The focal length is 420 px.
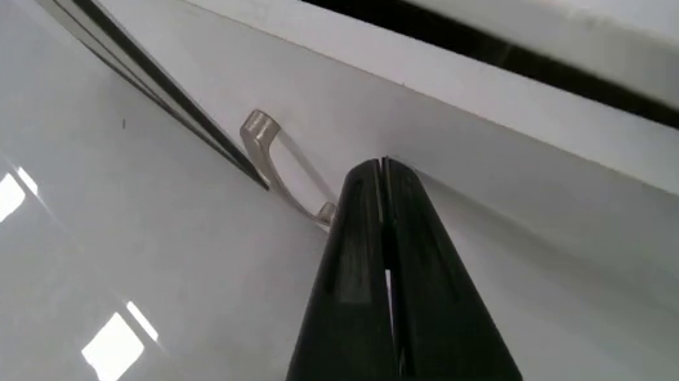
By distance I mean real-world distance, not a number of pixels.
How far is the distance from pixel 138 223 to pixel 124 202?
0.082 metres

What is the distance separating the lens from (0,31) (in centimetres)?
152.7

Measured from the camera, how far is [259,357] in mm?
873

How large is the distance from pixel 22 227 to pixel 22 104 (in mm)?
448

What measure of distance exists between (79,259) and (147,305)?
0.244 metres

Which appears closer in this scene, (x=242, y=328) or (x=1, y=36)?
(x=242, y=328)

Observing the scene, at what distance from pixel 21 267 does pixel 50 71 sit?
669 mm

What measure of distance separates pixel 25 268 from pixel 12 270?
36mm

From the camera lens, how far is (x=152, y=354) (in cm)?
93.7

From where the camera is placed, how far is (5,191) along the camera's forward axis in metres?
1.210

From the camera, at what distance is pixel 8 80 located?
1.409 metres

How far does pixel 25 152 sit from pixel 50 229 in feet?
0.993

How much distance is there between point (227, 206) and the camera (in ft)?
3.411

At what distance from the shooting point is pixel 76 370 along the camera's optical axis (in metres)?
0.949

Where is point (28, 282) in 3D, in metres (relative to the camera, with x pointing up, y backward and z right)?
(-0.233, -1.067, -0.783)

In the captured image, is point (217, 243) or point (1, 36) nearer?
point (217, 243)

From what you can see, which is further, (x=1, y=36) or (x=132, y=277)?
(x=1, y=36)

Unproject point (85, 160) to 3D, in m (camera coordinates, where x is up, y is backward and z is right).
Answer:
(0.086, -1.202, -0.719)

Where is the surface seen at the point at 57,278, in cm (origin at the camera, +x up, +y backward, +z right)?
(-22.2, -105.7, -70.6)

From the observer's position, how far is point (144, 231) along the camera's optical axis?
1074 mm

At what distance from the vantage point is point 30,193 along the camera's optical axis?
1.188m
